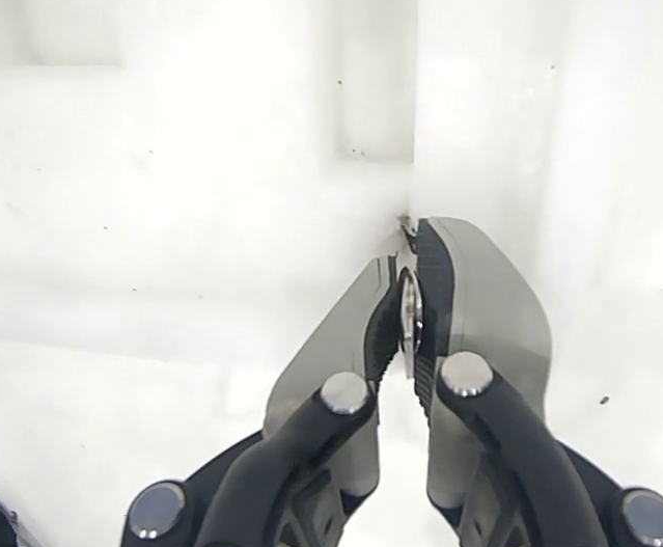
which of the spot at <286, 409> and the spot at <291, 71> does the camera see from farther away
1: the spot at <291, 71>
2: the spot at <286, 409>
1
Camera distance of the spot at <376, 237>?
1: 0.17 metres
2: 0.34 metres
1
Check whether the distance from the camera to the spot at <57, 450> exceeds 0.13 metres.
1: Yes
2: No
1
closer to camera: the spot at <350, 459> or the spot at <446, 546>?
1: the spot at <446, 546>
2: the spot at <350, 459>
2
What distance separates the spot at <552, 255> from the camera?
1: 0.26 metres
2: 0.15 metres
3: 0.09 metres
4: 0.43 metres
2
